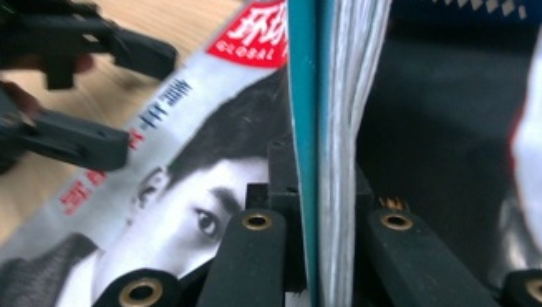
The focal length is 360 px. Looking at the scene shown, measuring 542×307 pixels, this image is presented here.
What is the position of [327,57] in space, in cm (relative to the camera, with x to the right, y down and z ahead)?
(1.0, -1.8, 6.7)

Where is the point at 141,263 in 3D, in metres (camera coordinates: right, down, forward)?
(-0.055, 0.046, 0.154)

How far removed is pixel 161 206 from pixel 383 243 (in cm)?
12.4

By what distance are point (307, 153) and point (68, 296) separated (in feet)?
0.485

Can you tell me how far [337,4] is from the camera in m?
0.064

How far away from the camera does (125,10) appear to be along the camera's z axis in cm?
32.9

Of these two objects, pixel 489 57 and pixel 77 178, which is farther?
pixel 77 178

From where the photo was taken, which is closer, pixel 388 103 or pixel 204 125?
pixel 388 103

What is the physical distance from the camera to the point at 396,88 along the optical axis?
0.156 m

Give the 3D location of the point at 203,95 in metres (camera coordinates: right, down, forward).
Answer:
(-0.039, -0.033, 0.204)

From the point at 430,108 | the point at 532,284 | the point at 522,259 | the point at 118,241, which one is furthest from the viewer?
the point at 118,241

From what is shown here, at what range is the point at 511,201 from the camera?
116mm

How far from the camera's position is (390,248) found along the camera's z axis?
0.213ft

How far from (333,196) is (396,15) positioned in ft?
0.475

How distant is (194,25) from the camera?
263mm

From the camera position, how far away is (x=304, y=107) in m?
0.068

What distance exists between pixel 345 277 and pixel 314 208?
0.048ft

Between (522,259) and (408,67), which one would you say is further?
(408,67)

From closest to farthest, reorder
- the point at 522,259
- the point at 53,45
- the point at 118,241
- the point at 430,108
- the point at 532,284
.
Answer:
the point at 532,284 < the point at 522,259 < the point at 430,108 < the point at 118,241 < the point at 53,45

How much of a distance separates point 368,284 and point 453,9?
0.142 m

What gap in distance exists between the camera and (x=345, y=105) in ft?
0.223

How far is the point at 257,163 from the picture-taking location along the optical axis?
0.160m

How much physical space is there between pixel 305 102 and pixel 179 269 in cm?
9.3
